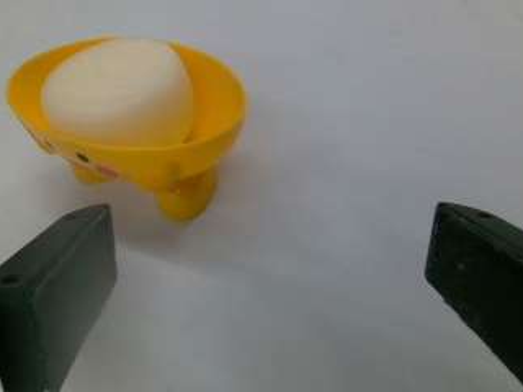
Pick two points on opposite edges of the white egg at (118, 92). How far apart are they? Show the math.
True size ≈ 6.9 cm
Edge pixels: (41, 92), (193, 92)
Apparent size = 193 − 41 = 152 px
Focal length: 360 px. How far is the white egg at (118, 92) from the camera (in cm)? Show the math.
Distance from the camera = focal length × true size / apparent size = 360 × 6.9 / 152 = 16.3 cm
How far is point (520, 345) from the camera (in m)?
0.068
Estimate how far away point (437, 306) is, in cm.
13.9
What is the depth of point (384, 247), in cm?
15.7
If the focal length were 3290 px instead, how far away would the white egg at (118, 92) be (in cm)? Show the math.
Distance from the camera = focal length × true size / apparent size = 3290 × 6.9 / 152 = 149.3 cm
